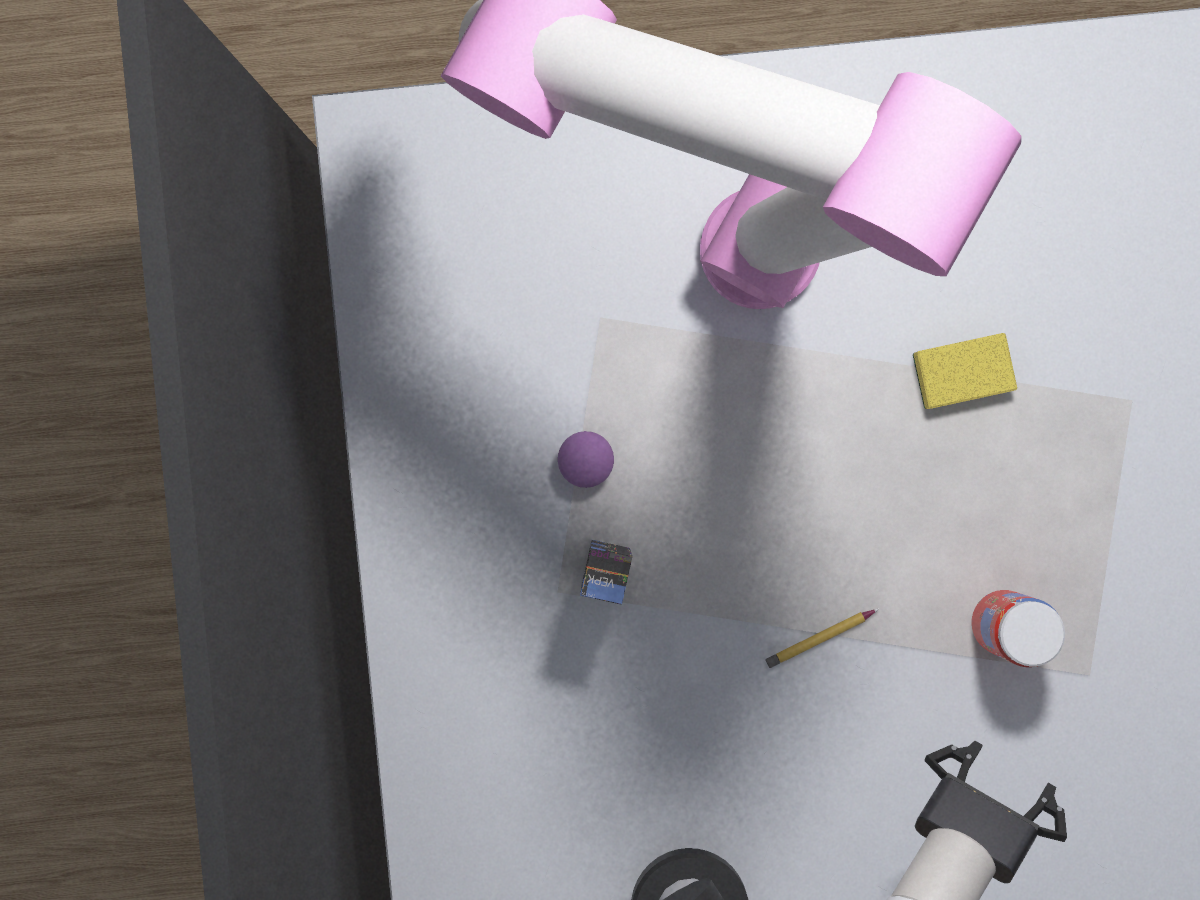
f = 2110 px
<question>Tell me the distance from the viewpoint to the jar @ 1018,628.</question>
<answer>1.99 m</answer>
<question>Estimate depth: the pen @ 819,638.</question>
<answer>2.13 m</answer>
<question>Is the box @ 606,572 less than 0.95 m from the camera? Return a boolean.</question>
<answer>False</answer>
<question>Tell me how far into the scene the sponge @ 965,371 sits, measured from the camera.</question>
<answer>2.10 m</answer>
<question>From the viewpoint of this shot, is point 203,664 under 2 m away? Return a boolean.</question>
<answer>True</answer>
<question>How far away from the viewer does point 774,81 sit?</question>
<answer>1.41 m</answer>
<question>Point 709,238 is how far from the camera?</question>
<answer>2.11 m</answer>
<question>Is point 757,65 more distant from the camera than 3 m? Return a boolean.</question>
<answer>False</answer>
